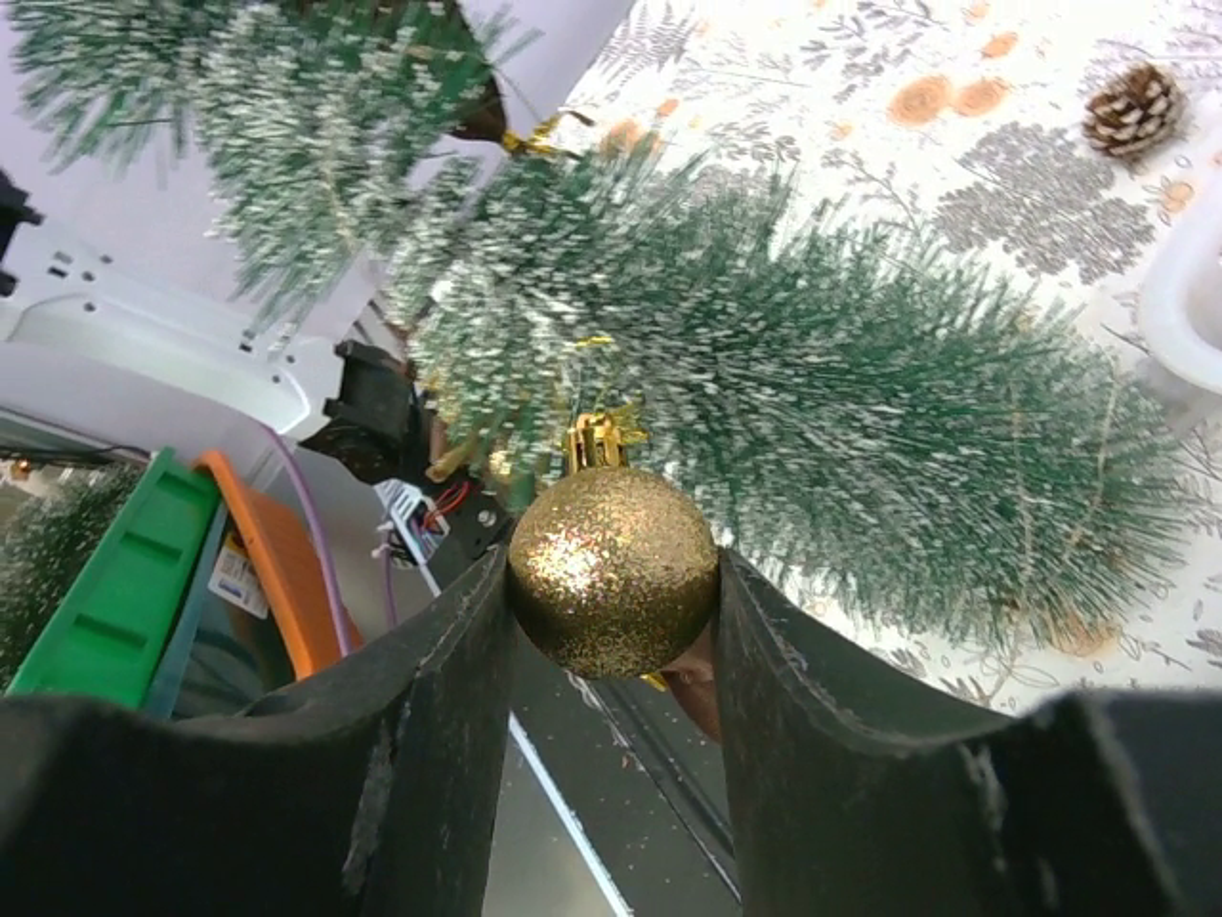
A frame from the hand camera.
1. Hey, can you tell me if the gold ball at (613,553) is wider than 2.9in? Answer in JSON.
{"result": false}
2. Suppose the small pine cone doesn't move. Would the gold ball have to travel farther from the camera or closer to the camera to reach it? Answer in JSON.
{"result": "farther"}
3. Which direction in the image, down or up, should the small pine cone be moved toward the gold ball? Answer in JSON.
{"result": "down"}
